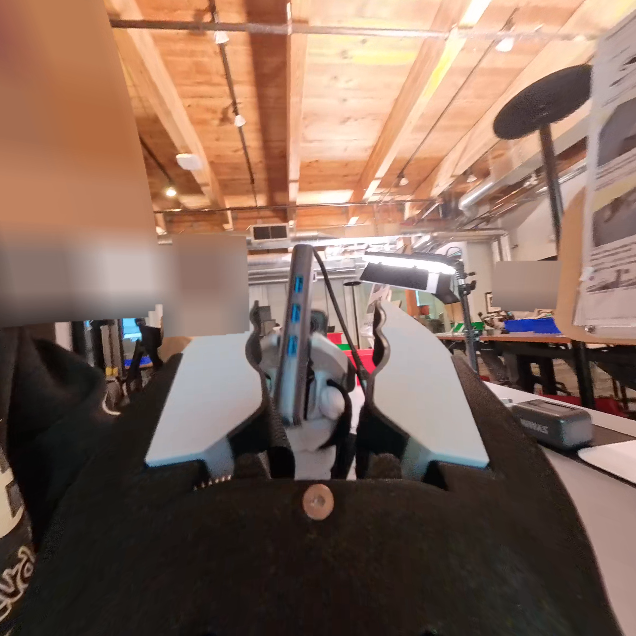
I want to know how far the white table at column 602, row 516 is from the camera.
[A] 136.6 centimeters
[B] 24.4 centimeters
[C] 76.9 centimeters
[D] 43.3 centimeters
[B]
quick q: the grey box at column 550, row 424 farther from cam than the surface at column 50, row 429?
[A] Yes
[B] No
[A]
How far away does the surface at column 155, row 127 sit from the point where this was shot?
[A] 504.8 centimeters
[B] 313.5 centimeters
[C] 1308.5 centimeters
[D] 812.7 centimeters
[B]
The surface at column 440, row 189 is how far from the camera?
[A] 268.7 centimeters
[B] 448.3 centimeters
[B]
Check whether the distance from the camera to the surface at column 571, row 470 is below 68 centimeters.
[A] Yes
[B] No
[A]
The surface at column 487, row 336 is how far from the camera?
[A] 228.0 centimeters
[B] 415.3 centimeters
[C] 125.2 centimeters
[A]
